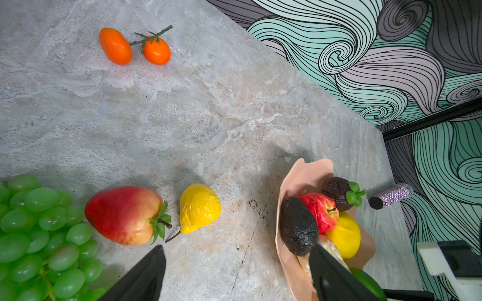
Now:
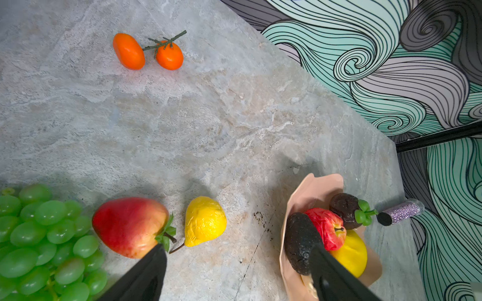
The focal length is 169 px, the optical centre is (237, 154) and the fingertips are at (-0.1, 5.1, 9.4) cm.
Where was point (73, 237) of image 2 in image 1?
[66, 225]
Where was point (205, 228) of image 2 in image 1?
[199, 213]
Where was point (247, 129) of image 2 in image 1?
[237, 120]
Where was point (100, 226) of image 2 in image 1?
[93, 216]
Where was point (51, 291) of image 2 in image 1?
[45, 280]
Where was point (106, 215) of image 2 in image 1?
[99, 204]
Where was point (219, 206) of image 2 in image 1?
[213, 192]
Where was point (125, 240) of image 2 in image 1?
[119, 226]
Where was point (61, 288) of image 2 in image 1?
[55, 276]
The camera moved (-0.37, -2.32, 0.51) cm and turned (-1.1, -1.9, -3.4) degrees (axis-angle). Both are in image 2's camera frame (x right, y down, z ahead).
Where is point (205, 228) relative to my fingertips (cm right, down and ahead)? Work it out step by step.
Same point in image 1: (199, 213)
Lens distortion: small
With the camera's turn undone = (199, 213) rotated by (1.1, 1.9, 3.4) degrees = (202, 207)
Shift in y = 207 - 228 = -21 px
Pixels from centre = 207 - 154 = 53 px
Depth = (focal length · move down - pixels from centre · move ahead) / shift = (169 · (-2.32) - 53 · 0.51) / (-21) = (-392.08 - 27.03) / (-21) = -419.11 / (-21) = 20.0 cm
Right of the camera ≈ -3.8 cm
Down from the camera ≈ 8.2 cm
From the fingertips = (right, down, depth) - fingertips = (-3.8, 8.2, 20.0) - (-0.1, 5.1, 9.4) = (-3.7, 3.1, 10.6) cm
Between the fingers? no
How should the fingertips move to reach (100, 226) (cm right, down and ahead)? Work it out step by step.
Same point in image 1: (93, 216)
Lens distortion: small
With the camera's turn undone = (93, 216) rotated by (1.1, 1.9, 3.4) degrees = (100, 203)
Shift in y = 203 - 226 = -23 px
Pixels from centre = 203 - 154 = 49 px
Depth = (focal length · move down - pixels from centre · move ahead) / shift = (169 · (-2.32) - 49 · 0.51) / (-23) = (-392.08 - 24.99) / (-23) = -417.07 / (-23) = 18.1 cm
Right of the camera ≈ -14.7 cm
Down from the camera ≈ 7.2 cm
From the fingertips = (right, down, depth) - fingertips = (-14.7, 7.2, 18.1) - (-0.1, 5.1, 9.4) = (-14.6, 2.1, 8.7) cm
Between the fingers? no
